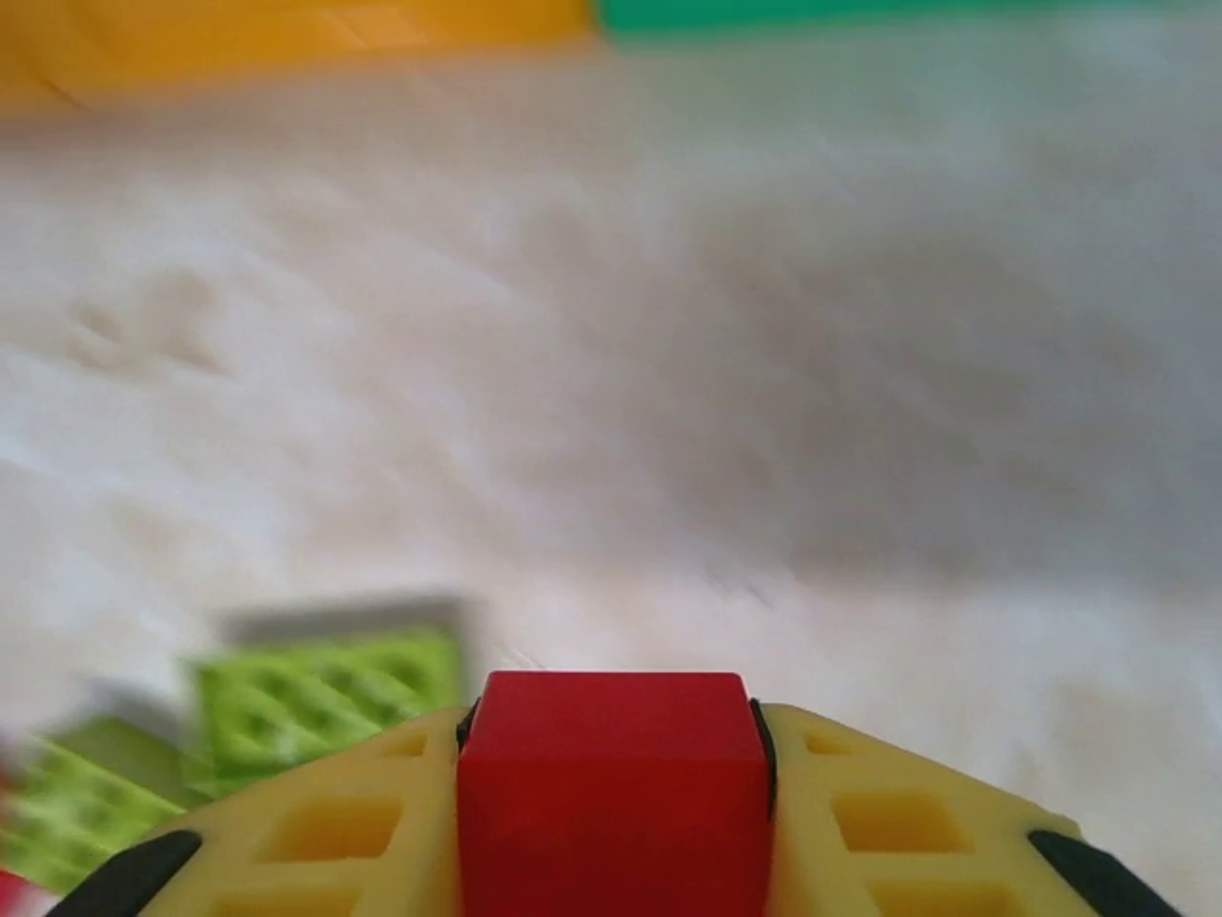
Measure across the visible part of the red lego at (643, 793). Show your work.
Real size ≈ 3.0 cm
Endpoints: (457, 793), (772, 793)
Size in pixels = 772 - 457 = 315 px
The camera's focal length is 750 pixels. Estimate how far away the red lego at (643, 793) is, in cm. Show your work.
Distance = focal length · real size / size in pixels = 750 · 3.0 / 315 = 7.1 cm
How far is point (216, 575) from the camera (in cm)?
18.8
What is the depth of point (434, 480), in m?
0.18
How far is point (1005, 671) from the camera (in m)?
0.17
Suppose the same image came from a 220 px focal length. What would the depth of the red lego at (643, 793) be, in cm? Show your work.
Distance = focal length · real size / size in pixels = 220 · 3.0 / 315 = 2.1 cm
